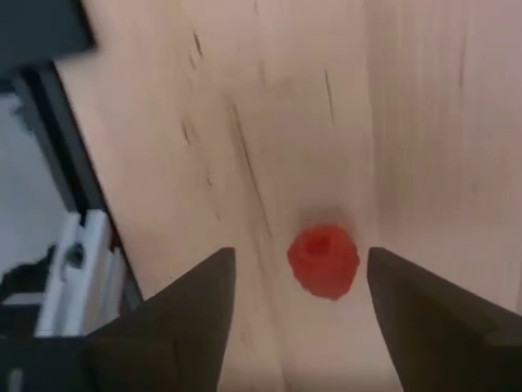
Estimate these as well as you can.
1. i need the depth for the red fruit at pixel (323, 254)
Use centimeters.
approx. 11.7 cm
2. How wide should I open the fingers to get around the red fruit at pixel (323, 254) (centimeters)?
approx. 2.3 cm
